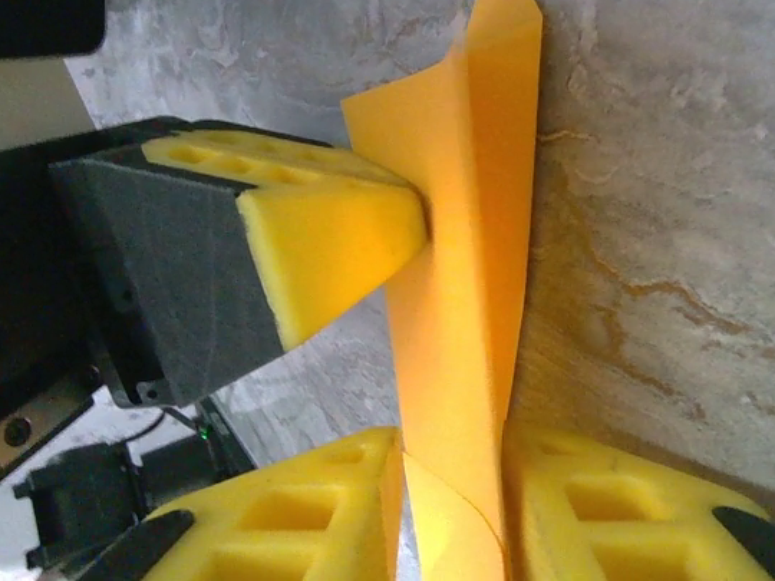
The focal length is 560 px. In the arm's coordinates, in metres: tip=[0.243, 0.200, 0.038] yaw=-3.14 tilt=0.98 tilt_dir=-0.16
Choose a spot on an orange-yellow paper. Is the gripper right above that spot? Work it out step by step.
Orange-yellow paper: pixel (452, 125)
Going straight down, the gripper lands at: (563, 397)
Gap right in the image ≈ -0.023 m
Gap up in the image ≈ 0.051 m
Image right, in the arm's axes = (cos(yaw), sin(yaw)) = (cos(-3.14), sin(-3.14)) = (-1.000, -0.002)
Image up, in the arm's axes = (-sin(yaw), cos(yaw)) = (0.002, -1.000)
Move = gap right × image right + gap up × image up = -0.023 × (-1.000, -0.002) + 0.051 × (0.002, -1.000) = (0.023, -0.051) m
New position = tip + move = (0.243, 0.200) + (0.023, -0.051) = (0.266, 0.149) m
Distance to move = √(0.023² + (-0.051)²) = 0.056 m
Lined up (within 0.02 m)? 0.056 ≥ 0.02, so no
